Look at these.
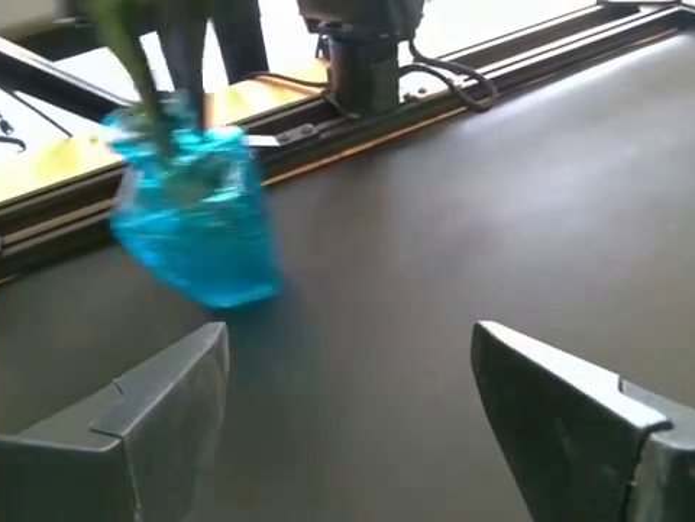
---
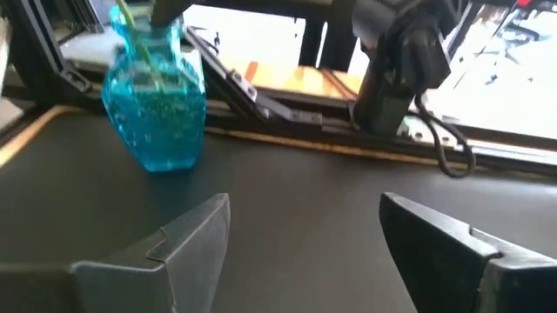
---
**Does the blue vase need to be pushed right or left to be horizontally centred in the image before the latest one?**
right

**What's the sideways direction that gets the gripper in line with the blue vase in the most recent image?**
left

